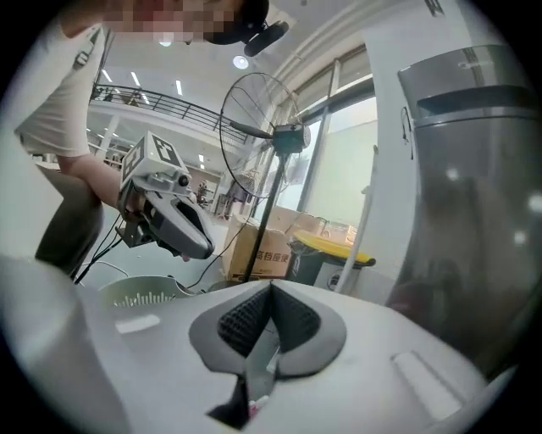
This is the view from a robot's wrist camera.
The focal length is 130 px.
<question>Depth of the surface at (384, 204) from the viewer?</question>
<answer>61 cm.</answer>
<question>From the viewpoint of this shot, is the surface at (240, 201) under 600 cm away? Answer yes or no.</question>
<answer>Yes.</answer>
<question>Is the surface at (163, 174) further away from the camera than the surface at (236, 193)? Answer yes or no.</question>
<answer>No.</answer>
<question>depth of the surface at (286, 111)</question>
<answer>295 cm.</answer>
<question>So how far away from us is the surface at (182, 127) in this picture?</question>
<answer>334 cm.</answer>
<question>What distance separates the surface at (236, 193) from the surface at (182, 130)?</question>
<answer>321 cm.</answer>
